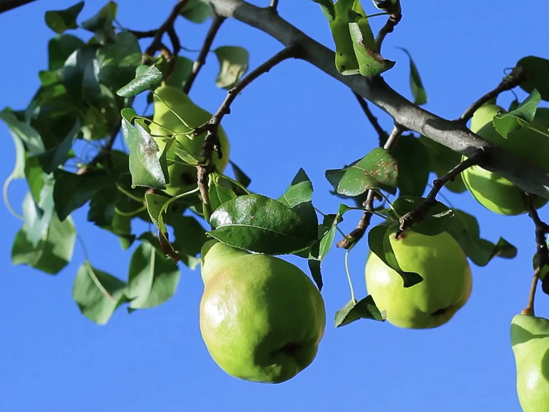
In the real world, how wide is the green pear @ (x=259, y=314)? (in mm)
Maybe 72 mm.
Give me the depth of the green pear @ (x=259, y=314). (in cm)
64.6 cm or so.
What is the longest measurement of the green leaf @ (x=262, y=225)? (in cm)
Best guess, 6.1 cm.
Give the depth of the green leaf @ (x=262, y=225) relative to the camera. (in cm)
64.2 cm, roughly.
